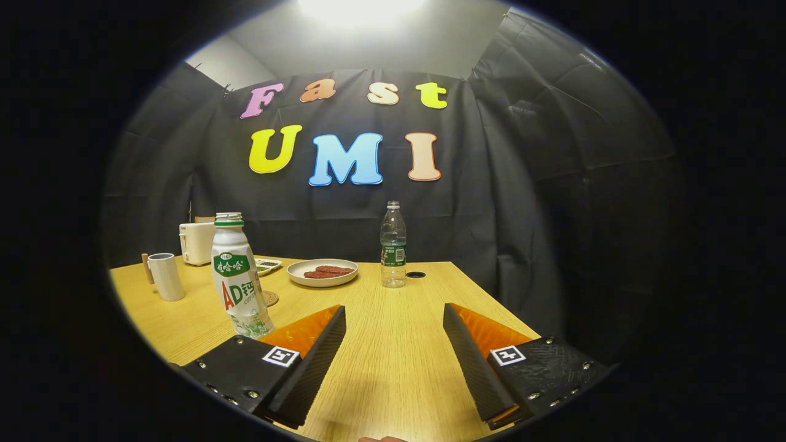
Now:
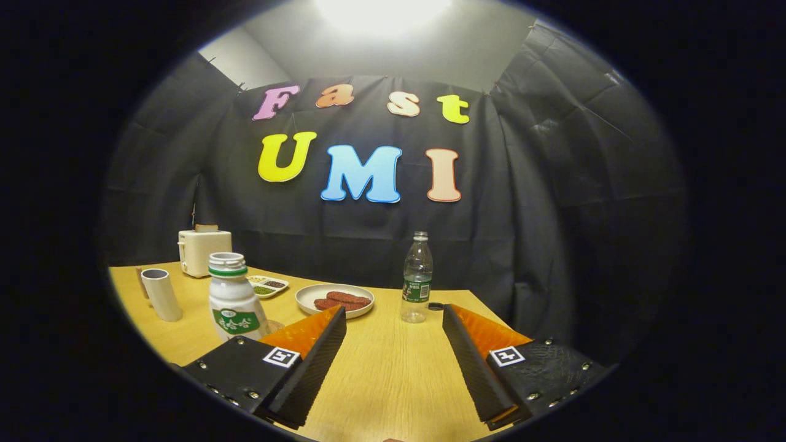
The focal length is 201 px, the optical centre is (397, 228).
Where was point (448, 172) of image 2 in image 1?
[427, 154]
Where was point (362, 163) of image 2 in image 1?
[346, 150]
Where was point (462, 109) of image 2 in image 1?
[440, 95]
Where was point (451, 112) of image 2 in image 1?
[429, 99]
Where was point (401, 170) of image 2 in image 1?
[382, 154]
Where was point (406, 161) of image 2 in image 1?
[387, 145]
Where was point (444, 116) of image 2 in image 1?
[423, 102]
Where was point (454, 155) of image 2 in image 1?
[433, 137]
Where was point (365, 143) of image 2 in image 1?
[348, 132]
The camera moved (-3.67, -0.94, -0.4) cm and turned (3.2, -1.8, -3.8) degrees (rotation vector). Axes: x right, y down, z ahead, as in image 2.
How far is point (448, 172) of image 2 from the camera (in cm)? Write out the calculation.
In image 1: (427, 154)
Lens distortion: too large to triangulate
Depth by eye ≈ 82.0 cm
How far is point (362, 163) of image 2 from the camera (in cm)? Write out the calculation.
In image 1: (346, 150)
Lens distortion: too large to triangulate
Depth by eye ≈ 80.3 cm
